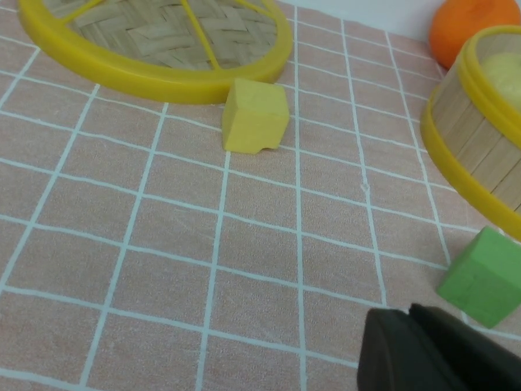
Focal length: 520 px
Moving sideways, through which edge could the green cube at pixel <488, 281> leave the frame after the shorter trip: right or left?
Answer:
Right.
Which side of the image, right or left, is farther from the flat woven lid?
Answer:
Right.
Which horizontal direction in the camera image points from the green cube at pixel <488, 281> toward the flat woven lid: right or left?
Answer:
Left.
